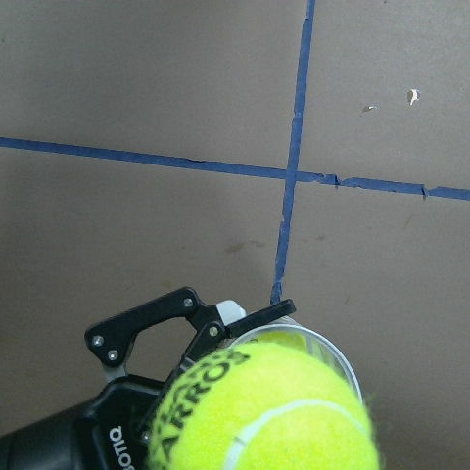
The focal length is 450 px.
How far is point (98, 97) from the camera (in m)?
0.47
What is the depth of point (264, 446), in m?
0.14
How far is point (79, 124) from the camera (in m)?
0.47
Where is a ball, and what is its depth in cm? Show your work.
Position in the image: (258, 405)
Edge pixels: (160, 405), (362, 405)
Apparent size = 362 − 160 = 202 px
Real size ≈ 7.0 cm
Depth = focal length × real size ÷ apparent size = 450 × 7.0 ÷ 202 = 15.6 cm
